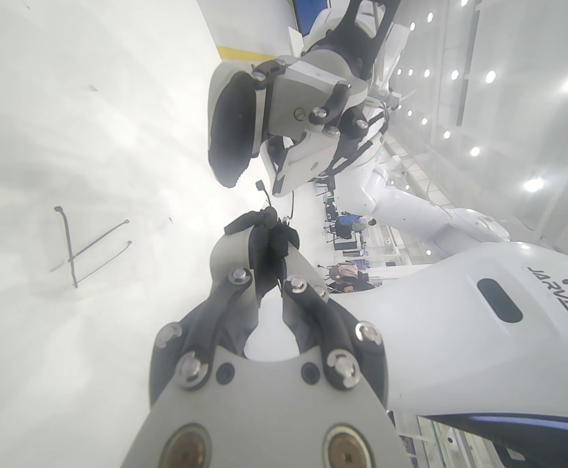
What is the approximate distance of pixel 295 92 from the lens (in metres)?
0.130

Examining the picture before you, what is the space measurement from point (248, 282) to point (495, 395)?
38.7cm

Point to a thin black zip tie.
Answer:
(262, 192)

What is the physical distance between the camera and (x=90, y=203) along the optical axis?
0.258m

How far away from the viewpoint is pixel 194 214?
421mm

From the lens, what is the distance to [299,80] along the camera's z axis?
0.412ft

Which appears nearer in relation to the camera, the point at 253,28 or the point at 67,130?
the point at 67,130

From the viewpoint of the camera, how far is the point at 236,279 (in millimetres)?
89

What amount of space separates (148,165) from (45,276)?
0.208 meters

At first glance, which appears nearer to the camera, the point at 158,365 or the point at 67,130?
the point at 158,365

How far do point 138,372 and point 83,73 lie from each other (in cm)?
42.1

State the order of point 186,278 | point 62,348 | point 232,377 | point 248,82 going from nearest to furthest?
point 232,377, point 248,82, point 62,348, point 186,278

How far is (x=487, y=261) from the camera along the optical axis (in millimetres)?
330

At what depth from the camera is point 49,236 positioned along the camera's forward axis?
219mm

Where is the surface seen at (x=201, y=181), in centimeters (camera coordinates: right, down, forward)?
(-16.4, -11.6, 45.3)

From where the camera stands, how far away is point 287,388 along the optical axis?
5.6 cm

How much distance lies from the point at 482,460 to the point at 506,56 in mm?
7052

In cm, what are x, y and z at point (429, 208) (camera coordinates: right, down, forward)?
(40.0, -6.0, 50.8)
